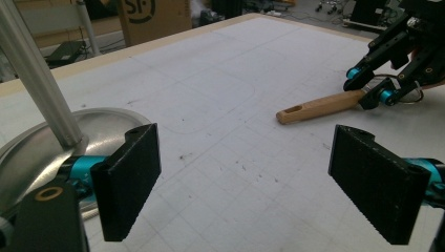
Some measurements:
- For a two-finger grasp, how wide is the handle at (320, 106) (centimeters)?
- Roughly 2.2 centimeters
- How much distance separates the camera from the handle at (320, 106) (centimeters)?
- Roughly 26.7 centimeters
